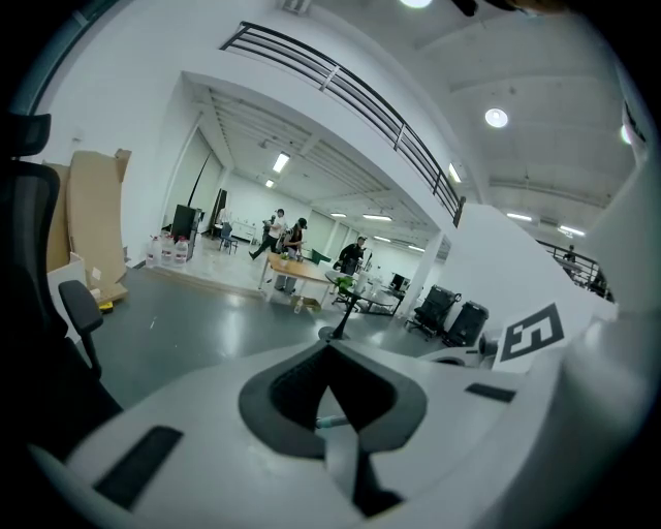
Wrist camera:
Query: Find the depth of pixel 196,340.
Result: approx. 0.88 meters
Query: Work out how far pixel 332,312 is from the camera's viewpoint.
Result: approx. 2.42 meters
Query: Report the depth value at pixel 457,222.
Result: approx. 3.46 meters
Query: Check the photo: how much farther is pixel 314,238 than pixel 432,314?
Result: approx. 1.97 meters
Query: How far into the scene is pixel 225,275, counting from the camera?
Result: approx. 2.36 meters
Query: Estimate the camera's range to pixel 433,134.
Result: approx. 2.11 meters
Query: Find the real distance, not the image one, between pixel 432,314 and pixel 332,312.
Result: approx. 2.31 meters
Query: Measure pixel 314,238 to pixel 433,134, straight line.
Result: approx. 4.09 meters
